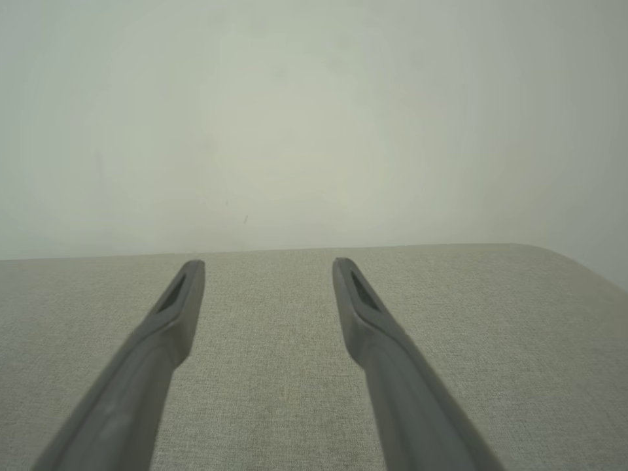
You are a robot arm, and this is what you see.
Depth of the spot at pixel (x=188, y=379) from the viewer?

239 mm

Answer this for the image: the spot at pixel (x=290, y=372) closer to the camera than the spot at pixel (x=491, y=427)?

no

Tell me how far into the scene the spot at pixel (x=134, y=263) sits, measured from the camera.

461 mm

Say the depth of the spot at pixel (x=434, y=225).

643 mm

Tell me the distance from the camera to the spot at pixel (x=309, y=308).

327 mm

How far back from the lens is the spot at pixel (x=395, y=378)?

70 mm

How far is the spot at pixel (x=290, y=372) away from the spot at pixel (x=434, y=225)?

484 mm

